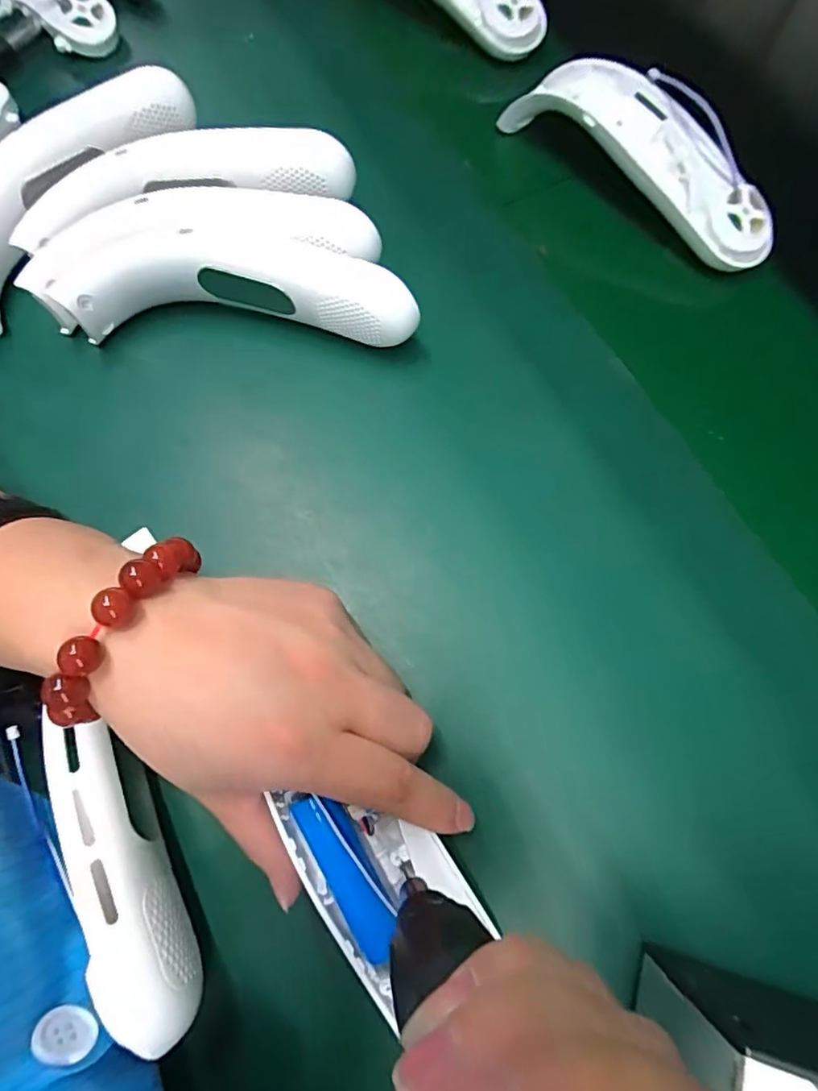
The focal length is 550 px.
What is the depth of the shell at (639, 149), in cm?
35.0
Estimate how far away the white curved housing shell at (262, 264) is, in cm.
31.4
